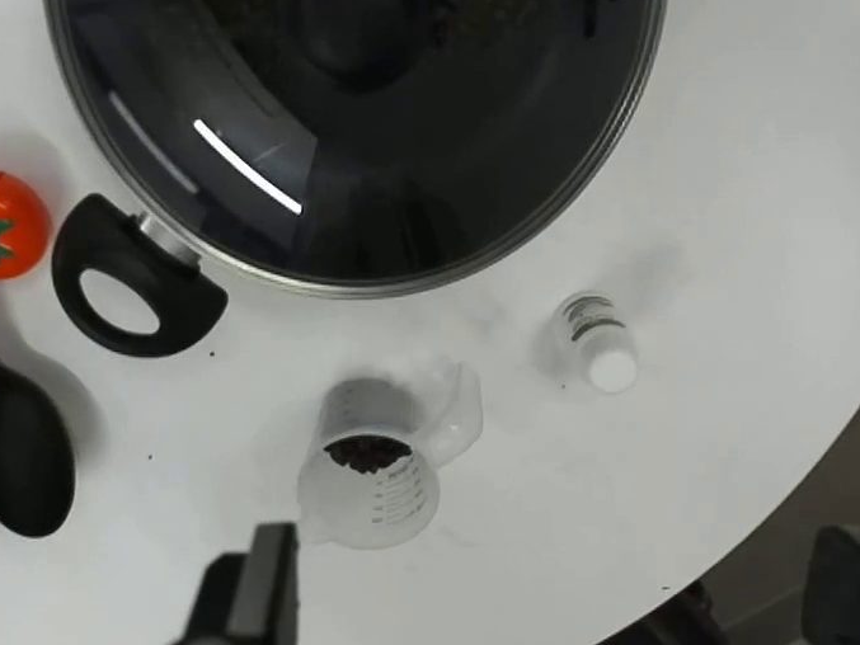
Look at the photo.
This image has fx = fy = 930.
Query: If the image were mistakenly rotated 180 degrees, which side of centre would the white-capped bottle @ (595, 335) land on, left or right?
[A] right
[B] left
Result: B
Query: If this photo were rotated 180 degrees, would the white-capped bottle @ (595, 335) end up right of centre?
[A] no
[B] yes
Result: A
